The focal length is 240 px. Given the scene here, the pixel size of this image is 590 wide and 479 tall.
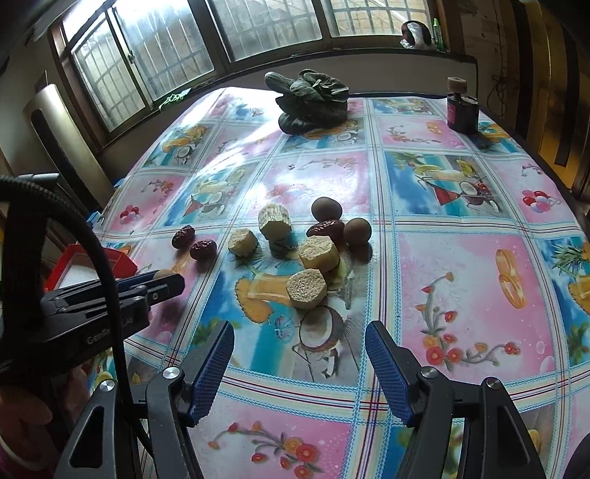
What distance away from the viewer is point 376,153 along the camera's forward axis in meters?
0.276

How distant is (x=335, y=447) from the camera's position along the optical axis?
3.59 inches

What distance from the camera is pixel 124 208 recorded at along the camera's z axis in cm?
35.5

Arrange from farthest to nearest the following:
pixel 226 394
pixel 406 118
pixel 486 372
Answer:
pixel 406 118 → pixel 226 394 → pixel 486 372

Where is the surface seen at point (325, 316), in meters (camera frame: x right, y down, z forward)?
(0.021, 0.051, 0.153)

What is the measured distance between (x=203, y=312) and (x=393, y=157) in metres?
0.267

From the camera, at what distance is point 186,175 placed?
0.380 m

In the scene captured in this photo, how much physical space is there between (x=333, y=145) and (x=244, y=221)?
17.5 centimetres

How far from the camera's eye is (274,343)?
148mm

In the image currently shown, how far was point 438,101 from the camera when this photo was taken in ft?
1.332

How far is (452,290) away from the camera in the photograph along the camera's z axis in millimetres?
137

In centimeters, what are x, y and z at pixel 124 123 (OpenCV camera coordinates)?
(-137.8, -99.2, 140.0)

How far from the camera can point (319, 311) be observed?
0.156m

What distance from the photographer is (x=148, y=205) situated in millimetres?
353

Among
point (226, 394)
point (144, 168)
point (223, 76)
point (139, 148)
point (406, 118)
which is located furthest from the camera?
point (139, 148)

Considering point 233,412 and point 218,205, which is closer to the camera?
point 233,412

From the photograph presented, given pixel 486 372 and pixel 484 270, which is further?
pixel 484 270

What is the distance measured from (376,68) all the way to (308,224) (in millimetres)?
1155

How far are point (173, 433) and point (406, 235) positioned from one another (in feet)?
0.639

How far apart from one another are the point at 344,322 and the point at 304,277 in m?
0.041

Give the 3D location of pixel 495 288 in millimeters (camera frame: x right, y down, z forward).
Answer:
(147, 31, 125)

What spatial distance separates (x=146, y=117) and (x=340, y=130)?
61.94 inches

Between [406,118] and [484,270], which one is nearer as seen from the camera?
[484,270]
